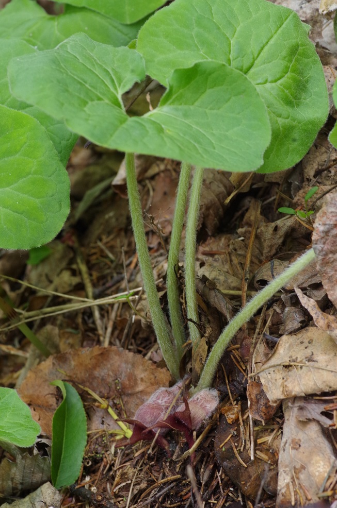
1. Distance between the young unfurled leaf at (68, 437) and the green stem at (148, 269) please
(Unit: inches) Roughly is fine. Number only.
3
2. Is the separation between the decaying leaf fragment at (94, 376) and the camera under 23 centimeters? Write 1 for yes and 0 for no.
0
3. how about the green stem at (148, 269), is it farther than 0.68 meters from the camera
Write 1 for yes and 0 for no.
0
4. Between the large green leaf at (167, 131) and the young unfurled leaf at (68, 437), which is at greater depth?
young unfurled leaf
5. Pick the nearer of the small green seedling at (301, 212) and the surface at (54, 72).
surface at (54, 72)
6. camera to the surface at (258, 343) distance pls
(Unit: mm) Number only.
285
